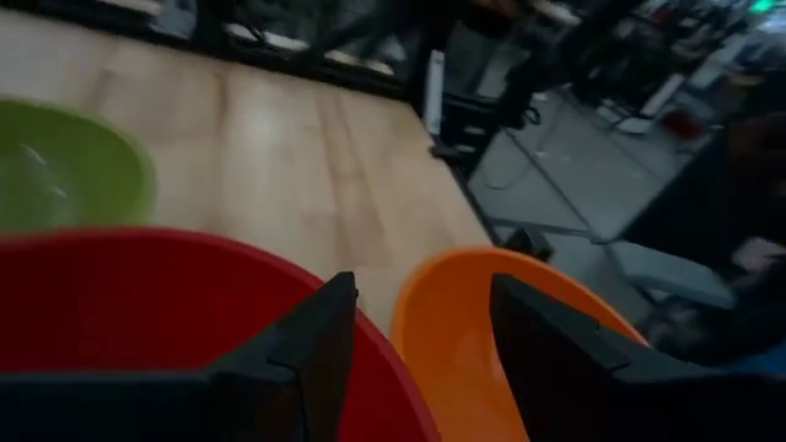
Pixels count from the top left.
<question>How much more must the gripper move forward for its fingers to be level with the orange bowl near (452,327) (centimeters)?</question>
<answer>I'd say 20.4 cm.</answer>
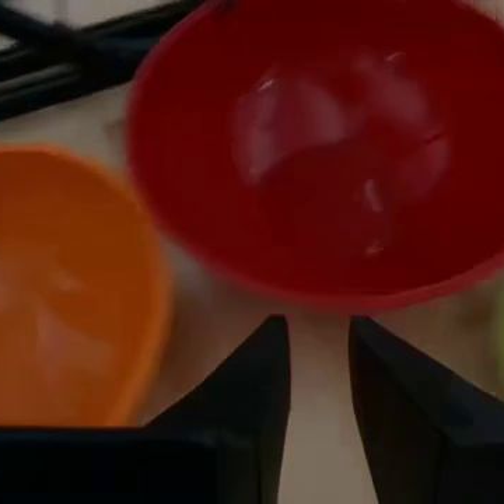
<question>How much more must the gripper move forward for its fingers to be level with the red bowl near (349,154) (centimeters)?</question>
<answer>I'd say 23.7 cm.</answer>
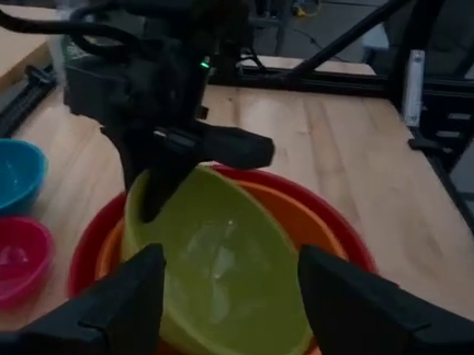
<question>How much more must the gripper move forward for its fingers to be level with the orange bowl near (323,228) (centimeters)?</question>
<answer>I'd say 23.1 cm.</answer>
